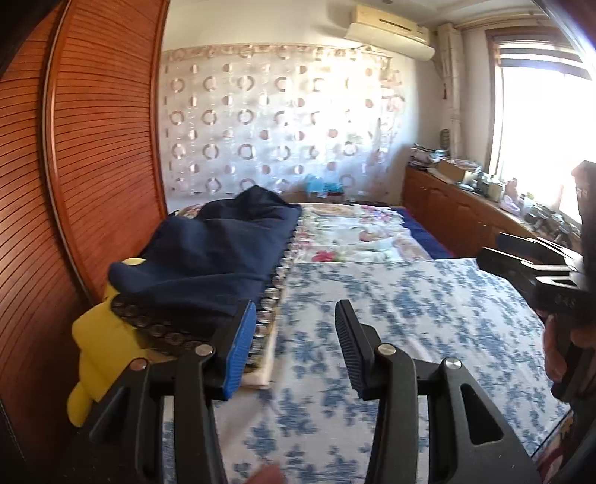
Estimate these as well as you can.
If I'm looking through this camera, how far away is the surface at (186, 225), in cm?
About 28.2 centimetres from the camera.

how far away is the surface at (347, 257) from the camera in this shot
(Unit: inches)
Maybe 35.3 inches.

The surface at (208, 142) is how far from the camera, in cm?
Estimated at 173.3 centimetres.

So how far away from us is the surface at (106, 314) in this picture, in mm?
301 millimetres from the camera.

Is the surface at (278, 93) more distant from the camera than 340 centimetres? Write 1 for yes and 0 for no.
0

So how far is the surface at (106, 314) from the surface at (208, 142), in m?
They're about 1.811 metres apart.

